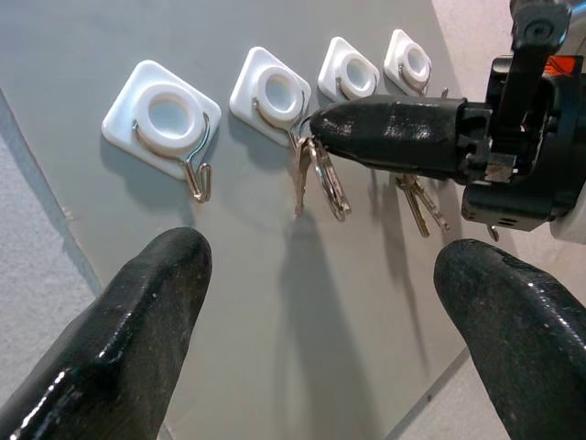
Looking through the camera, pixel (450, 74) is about 30 cm away.
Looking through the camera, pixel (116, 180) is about 15 cm away.
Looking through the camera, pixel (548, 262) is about 35 cm away.
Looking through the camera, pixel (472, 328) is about 8 cm away.
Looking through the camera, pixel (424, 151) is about 15 cm away.
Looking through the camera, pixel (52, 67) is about 14 cm away.
